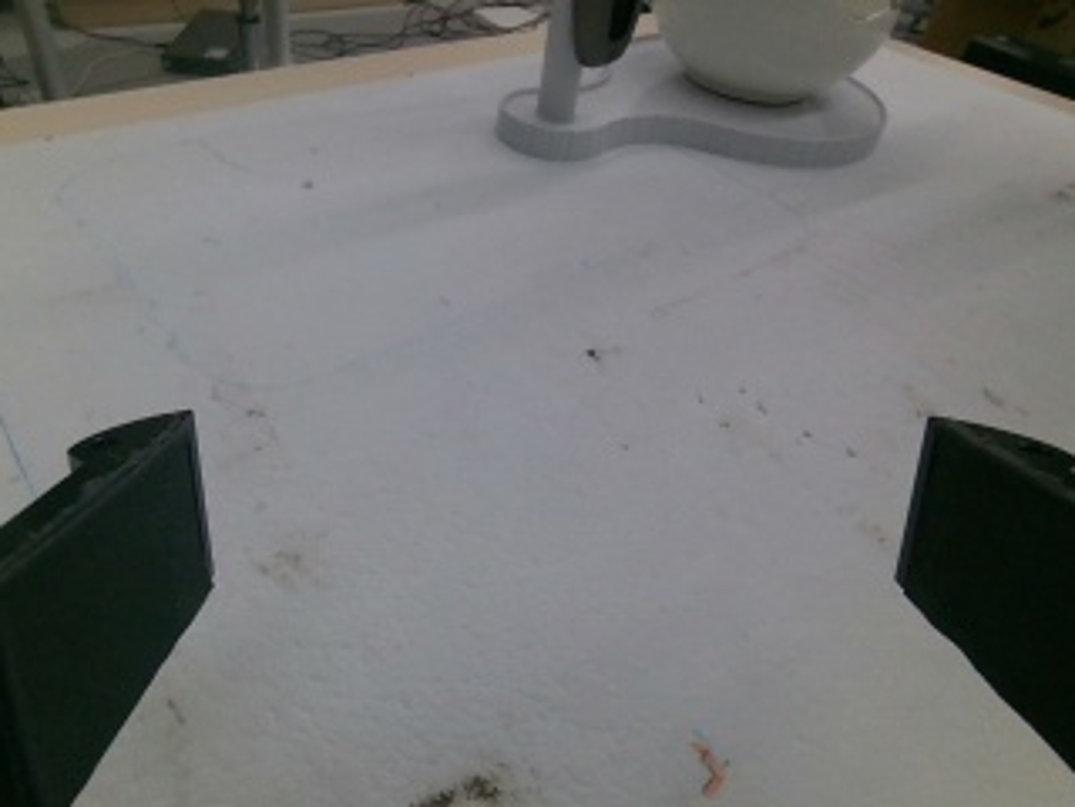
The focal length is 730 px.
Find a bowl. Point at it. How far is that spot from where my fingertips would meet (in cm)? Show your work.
Where the fingertips would meet: at (542, 452), depth ≈ 11.4 cm
Bowl: at (764, 52), depth ≈ 38.0 cm
Forward = object depth - fingertip depth = 38.0 - 11.4 = 26.6 cm
Right of the fingertips ≈ 13.9 cm
Down from the fingertips ≈ -19.2 cm
Distance = √(forward² + right² + down²) = √(26.6² + 13.9² + (-19.2)²) = 35.6 cm
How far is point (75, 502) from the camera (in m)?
0.067
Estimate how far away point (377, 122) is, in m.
0.405
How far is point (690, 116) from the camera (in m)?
0.406
